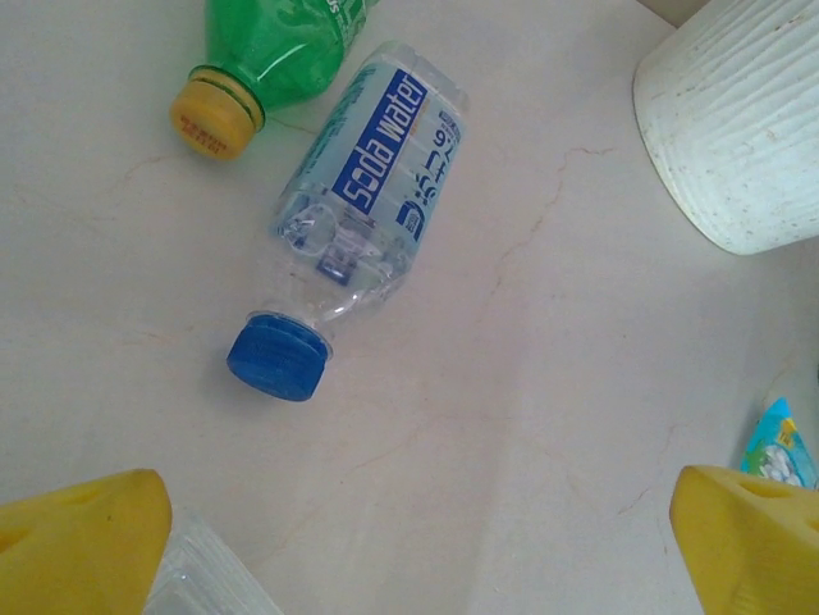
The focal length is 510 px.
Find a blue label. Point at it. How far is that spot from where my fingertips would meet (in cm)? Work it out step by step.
Where the fingertips would meet: pixel (418, 494), depth: about 9.4 cm
Blue label: pixel (362, 178), depth: about 18.5 cm
Forward = object depth - fingertip depth = 18.5 - 9.4 = 9.1 cm
Right of the fingertips: about -1.9 cm
Down from the fingertips: about -8.2 cm
Straight-line distance = sqrt(forward^2 + right^2 + down^2) = sqrt(9.1^2 + (-1.9)^2 + (-8.2)^2) = 12.4 cm
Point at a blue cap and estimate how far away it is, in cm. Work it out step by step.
Position in the image: (277, 355)
Edge pixels: (238, 335), (320, 377)
Apparent size = sqrt((320 - 238)^2 + (377 - 335)^2) = 92 px
Physical size: about 3.1 cm
Depth = focal length * physical size / apparent size = 510 * 3.1 / 92 = 17.2 cm
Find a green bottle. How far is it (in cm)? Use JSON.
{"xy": [277, 51], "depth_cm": 19.6}
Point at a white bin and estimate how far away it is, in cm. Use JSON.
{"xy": [726, 95], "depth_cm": 37.3}
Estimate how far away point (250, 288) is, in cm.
20.8
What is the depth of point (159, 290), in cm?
18.9
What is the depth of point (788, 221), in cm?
40.1
